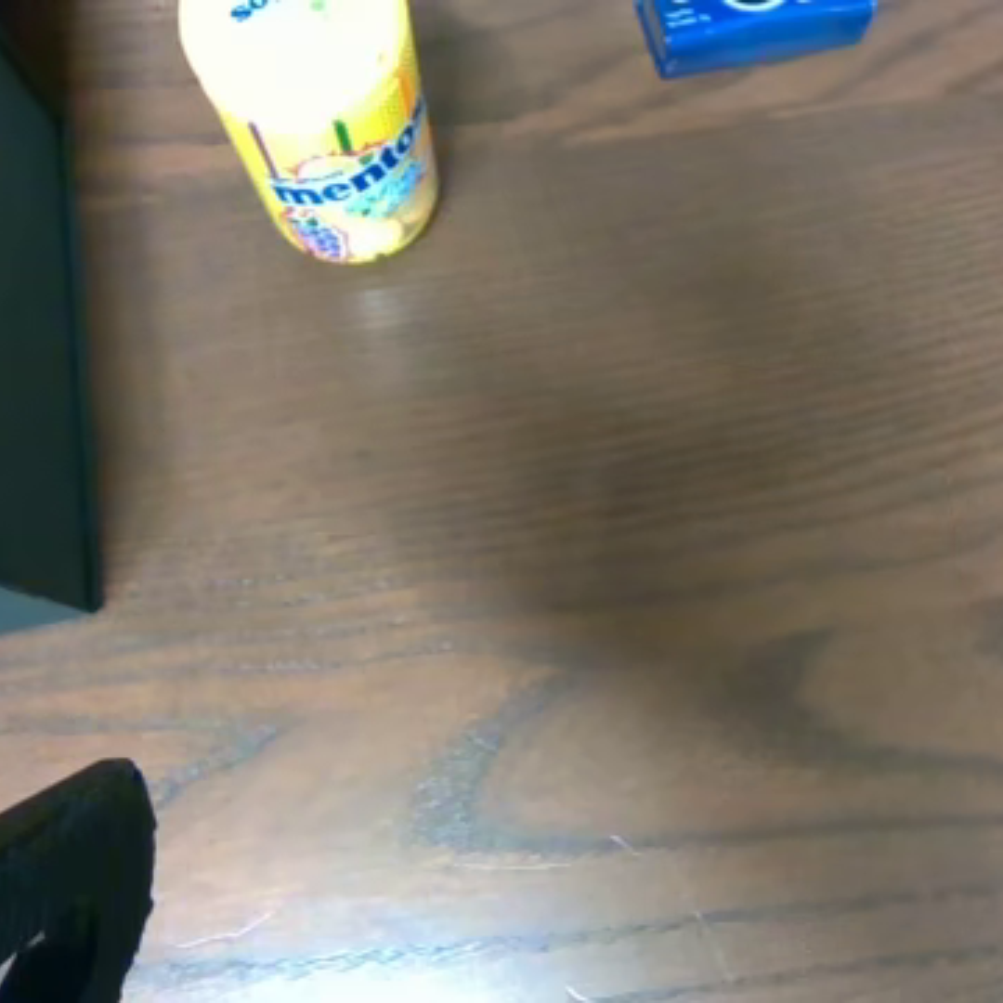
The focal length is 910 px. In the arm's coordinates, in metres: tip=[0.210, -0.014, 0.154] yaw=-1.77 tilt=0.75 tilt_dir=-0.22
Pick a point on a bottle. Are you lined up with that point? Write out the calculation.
Bottle: pixel (324, 126)
Where the gripper would land if lowered vertically: (567, 810)
Gap right in the picture ≈ -0.065 m
Gap up in the picture ≈ 0.165 m
Picture right, in the arm's axes = (cos(yaw), sin(yaw)) = (cos(-1.77), sin(-1.77)) = (-0.198, -0.980)
Picture up, in the arm's axes = (-sin(yaw), cos(yaw)) = (0.980, -0.198)
Move = gap right · picture right + gap up · picture up = -0.065 · (-0.198, -0.980) + 0.165 · (0.980, -0.198) = (0.175, 0.031) m
Target = tip + move = (0.210, -0.014) + (0.175, 0.031) = (0.385, 0.017) m
Length of the move = √(0.175² + 0.031²) = 0.178 m
Lined up (within 0.02 m)? 0.178 ≥ 0.02, so no
